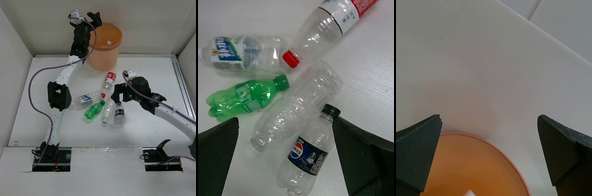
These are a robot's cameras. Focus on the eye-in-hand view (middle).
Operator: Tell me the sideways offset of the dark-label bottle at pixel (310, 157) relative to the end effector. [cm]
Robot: Something like 3.5 cm right.
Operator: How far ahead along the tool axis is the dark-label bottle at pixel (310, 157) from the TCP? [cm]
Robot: Approx. 0.6 cm.
